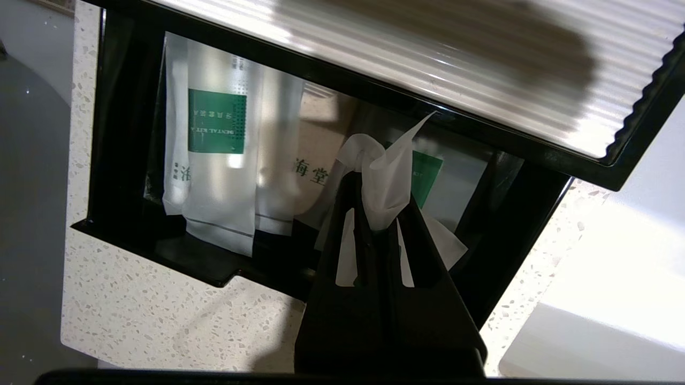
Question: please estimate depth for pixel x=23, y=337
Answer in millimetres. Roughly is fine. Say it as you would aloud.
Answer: Three hundred twenty millimetres.

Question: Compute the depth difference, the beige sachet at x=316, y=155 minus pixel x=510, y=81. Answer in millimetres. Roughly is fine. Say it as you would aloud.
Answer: Sixty-eight millimetres.

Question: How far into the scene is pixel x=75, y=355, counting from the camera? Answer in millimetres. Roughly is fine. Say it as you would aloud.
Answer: Three hundred fifteen millimetres.

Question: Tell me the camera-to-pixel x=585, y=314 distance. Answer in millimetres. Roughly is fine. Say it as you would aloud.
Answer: Two hundred seventeen millimetres.

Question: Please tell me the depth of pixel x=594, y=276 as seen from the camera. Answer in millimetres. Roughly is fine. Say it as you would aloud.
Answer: Two hundred eight millimetres.

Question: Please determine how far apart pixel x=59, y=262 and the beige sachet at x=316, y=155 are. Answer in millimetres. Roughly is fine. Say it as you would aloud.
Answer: Two hundred forty-eight millimetres.

